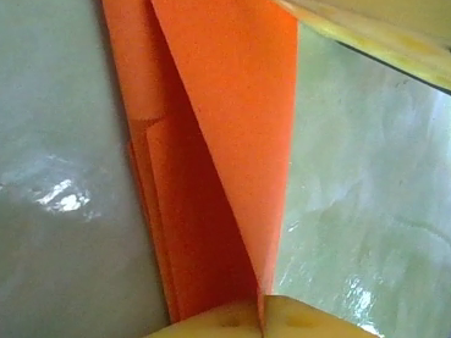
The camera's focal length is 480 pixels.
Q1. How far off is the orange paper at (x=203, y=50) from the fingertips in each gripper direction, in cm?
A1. 0.9 cm left, 4.9 cm up, 0.2 cm forward.

